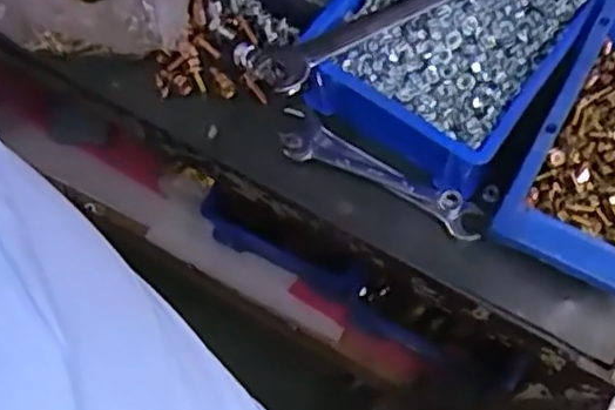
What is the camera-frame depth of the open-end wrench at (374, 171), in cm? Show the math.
Edges: (291, 130), (481, 237)
Real size parallel to the image plane ≈ 15.1 cm
Size in the image = √((481 − 291)² + (237 − 130)²) = 218 px
Focal length ≈ 740 px
Depth = focal length × real size / size in the image = 740 × 15.1 / 218 = 51.3 cm
